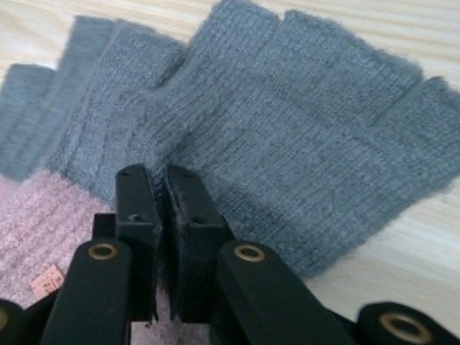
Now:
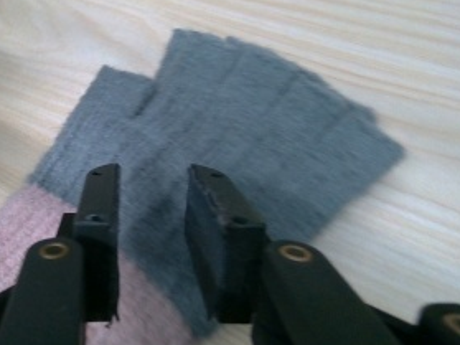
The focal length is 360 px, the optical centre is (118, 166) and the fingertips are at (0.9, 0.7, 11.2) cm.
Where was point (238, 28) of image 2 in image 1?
[129, 14]
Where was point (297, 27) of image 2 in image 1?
[174, 10]
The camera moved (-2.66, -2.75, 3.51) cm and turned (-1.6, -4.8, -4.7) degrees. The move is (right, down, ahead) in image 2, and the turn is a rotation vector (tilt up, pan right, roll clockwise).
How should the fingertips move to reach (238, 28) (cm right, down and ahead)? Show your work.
Same point in image 1: (129, 14)
Lens distortion: small
Without the rotation = (129, 14) rotated by (1.6, 4.8, 4.7) degrees = (173, 4)
Disparity in x = 173 - 238 = -65 px
Pixels from centre = 173 - 118 = 55 px
Depth = (focal length × move right - pixels from centre × move ahead) / disparity = (360 × (-2.66) - 55 × 3.51) / (-65) = (-957.6 - 193.05) / (-65) = -1150.65 / (-65) = 17.7 cm
Right of the camera = (x - centre x) × depth / focal length = (238 - 118) × 17.7 / 360 = 5.9 cm
Down from the camera = (y - centre y) × depth / focal length = (28 - 166) × 17.7 / 360 = -6.8 cm
Offset = (right, down, depth) - fingertips = (5.9, -6.8, 17.7) - (0.9, 0.7, 11.2) = (5.0, -7.5, 6.5) cm
Would closing now pinch that exact spot? no
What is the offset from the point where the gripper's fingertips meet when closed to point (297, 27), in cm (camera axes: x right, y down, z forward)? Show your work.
Same point in image 1: (174, 10)
Lens distortion: small
Without the rotation = (174, 10) rotated by (1.6, 4.8, 4.7) degrees = (220, 1)
Disparity in x = 220 - 297 = -77 px
Pixels from centre = 220 - 118 = 102 px
Depth = (focal length × move right - pixels from centre × move ahead) / disparity = (360 × (-2.66) - 102 × 3.51) / (-77) = (-957.6 - 358.02) / (-77) = -1315.62 / (-77) = 17.1 cm
Right of the camera = (x - centre x) × depth / focal length = (297 - 118) × 17.1 / 360 = 8.5 cm
Down from the camera = (y - centre y) × depth / focal length = (27 - 166) × 17.1 / 360 = -6.6 cm
Offset = (right, down, depth) - fingertips = (8.5, -6.6, 17.1) - (0.9, 0.7, 11.2) = (7.6, -7.3, 5.9) cm
Would closing now pinch that exact spot? no
